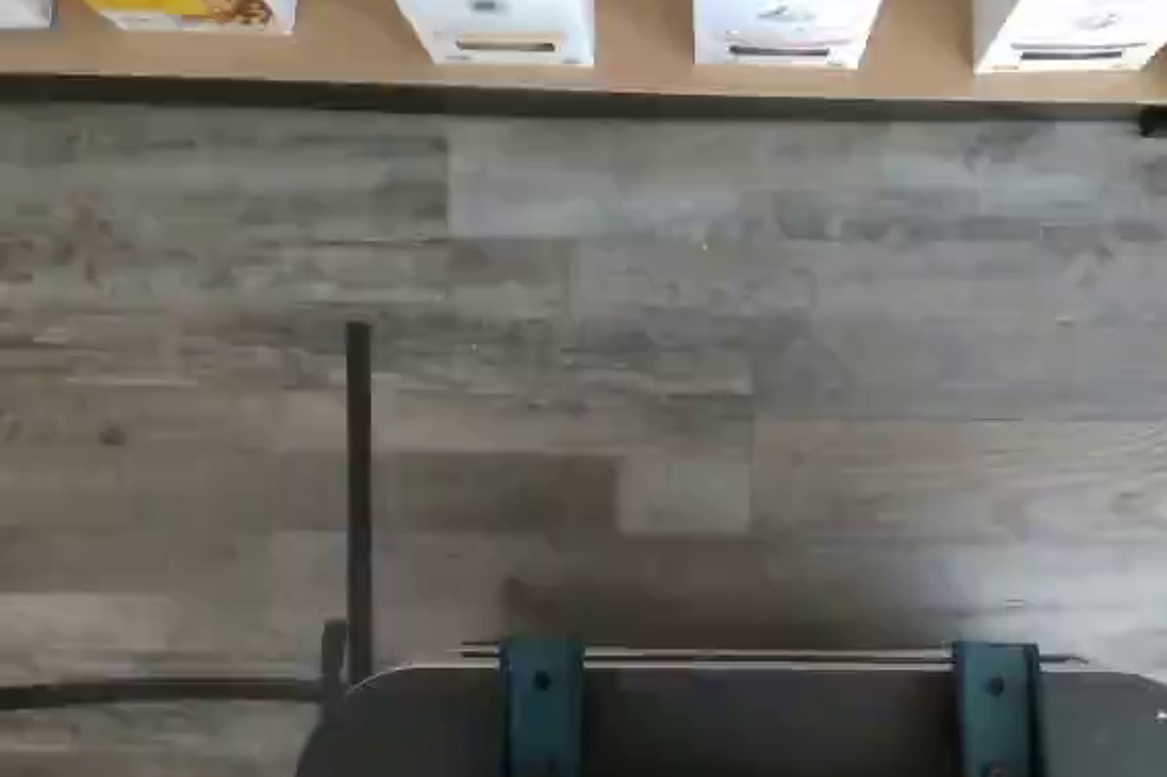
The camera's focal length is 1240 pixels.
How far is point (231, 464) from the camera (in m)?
1.002
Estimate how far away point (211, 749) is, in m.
0.997
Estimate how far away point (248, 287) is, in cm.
100.3
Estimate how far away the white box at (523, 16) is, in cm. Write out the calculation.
Real span ≈ 12.7 cm
Edge pixels: (403, 16), (592, 16)
Span in the image = 592 − 403 = 189 px
Depth = focal length × real span ÷ span in the image = 1240 × 12.7 ÷ 189 = 83.3 cm
